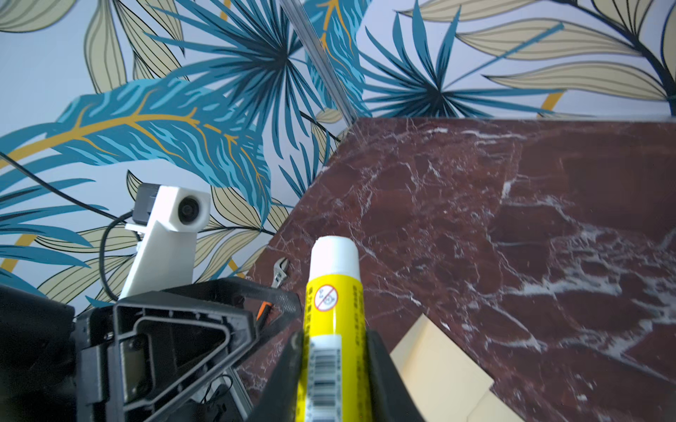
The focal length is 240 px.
Query: Quick one: the yellow glue stick seen at (334, 292) or the small wrench seen at (280, 270), which is farther out from the camera?
Result: small wrench
Query: Give me the depth of the spot at pixel (279, 374). Report lengths in cm. Number only.
Result: 6.9
Query: Please compare the spot at pixel (333, 382) and the spot at pixel (346, 270) and say which is nearer to the camera.
Result: spot at pixel (333, 382)
Query: Is the spot at pixel (541, 77) located more distant from the camera compared to the spot at pixel (195, 216)?
Result: yes
Query: How far apart are the spot at pixel (333, 382) and the yellow glue stick seen at (334, 292) in real space, point to point (cm)? Number only.
Result: 3.0
Query: Guess how far the spot at pixel (177, 68) is from the lens. Report lengths in cm. Number only.
Result: 48.8
Query: quick q: the spot at pixel (277, 136) under 40 cm from the cam?
Result: no
